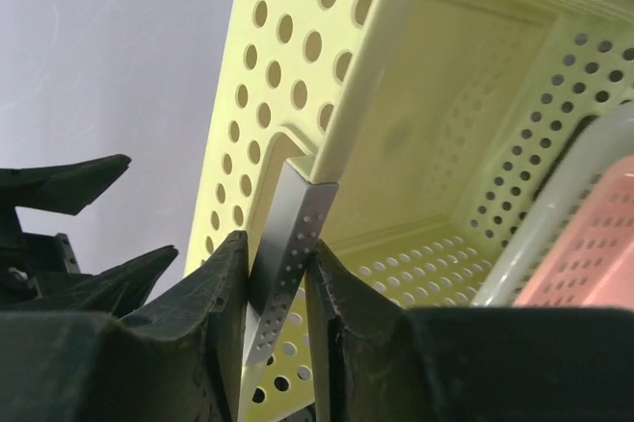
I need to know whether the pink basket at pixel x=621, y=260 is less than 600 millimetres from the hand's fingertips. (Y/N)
Y.
